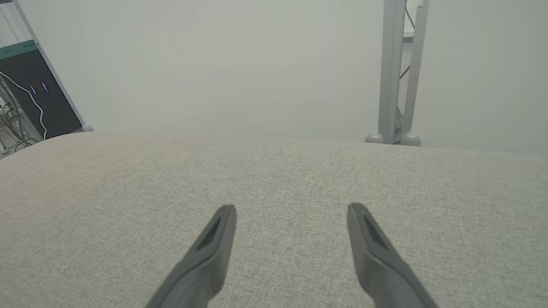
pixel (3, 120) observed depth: 157.9cm.
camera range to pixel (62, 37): 83.5cm.
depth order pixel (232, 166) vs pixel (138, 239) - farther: Pixel (232, 166).
